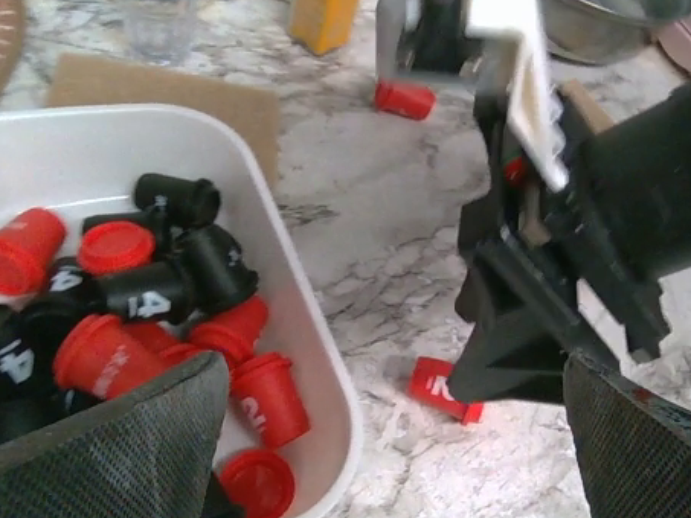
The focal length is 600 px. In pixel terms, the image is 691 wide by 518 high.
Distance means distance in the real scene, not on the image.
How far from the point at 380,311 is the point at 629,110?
39.1 centimetres

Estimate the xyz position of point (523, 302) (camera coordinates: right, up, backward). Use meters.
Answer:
(0.063, -0.015, -0.205)

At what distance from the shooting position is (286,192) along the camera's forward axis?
0.421m

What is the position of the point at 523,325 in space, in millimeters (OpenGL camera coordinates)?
(67, -25, -217)

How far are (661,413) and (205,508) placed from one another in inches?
8.26

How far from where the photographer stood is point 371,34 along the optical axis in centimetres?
55.8

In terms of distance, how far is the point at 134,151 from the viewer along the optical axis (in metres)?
0.360

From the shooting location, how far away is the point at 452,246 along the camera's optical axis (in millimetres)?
427

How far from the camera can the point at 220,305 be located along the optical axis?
12.33 inches

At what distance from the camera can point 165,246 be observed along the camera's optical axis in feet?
1.097

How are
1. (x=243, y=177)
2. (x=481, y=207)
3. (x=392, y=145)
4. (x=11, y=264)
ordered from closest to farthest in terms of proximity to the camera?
1. (x=481, y=207)
2. (x=11, y=264)
3. (x=243, y=177)
4. (x=392, y=145)

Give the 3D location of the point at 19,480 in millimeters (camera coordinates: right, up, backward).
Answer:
(-40, -27, -75)

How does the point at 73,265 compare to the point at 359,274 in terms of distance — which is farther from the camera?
the point at 359,274

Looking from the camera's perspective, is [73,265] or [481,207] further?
[73,265]

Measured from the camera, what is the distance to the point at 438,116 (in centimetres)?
51.1

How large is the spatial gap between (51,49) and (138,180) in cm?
15.8

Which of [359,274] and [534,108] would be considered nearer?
[534,108]

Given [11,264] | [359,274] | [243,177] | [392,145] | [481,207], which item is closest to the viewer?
[481,207]

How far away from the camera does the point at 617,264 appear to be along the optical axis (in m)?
0.188

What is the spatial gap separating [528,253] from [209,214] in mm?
236

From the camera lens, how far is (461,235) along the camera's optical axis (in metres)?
0.186

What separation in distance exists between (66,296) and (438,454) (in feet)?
0.692

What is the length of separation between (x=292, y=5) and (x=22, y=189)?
269 mm
